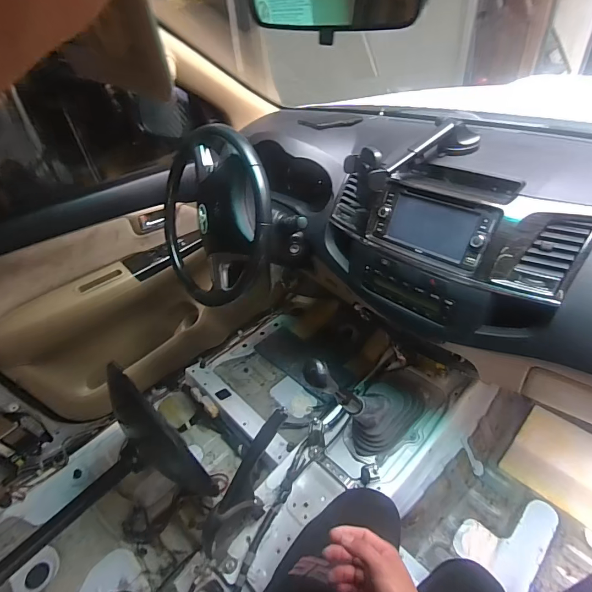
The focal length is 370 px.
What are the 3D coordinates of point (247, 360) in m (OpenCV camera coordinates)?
(-0.176, 0.232, 1.356)

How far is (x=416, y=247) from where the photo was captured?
65.8 cm

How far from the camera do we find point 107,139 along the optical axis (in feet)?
5.760

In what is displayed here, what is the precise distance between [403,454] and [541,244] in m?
0.554

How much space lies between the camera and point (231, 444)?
106.2cm

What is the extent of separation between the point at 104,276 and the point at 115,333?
261mm

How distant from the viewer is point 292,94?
1.091 metres

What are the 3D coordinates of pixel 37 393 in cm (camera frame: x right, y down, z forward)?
(-72.3, 27.2, 104.7)

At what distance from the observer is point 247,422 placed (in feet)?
3.520

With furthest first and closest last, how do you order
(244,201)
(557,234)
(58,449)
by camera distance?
1. (58,449)
2. (244,201)
3. (557,234)

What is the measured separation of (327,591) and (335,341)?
0.846 m

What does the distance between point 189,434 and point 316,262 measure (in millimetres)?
660

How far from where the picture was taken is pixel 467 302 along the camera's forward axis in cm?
60.7

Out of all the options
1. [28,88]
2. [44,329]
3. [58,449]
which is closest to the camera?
[44,329]

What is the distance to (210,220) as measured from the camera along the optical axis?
0.776 m

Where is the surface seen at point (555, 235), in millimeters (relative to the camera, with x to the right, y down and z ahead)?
(375, -87, 540)

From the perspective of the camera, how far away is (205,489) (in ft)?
2.709

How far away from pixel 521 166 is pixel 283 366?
923mm

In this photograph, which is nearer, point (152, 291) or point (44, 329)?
point (44, 329)

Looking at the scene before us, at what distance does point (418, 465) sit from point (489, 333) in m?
0.419

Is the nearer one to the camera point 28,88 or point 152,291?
point 152,291

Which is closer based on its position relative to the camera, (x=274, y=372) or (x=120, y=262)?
(x=120, y=262)

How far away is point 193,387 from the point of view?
46.87 inches
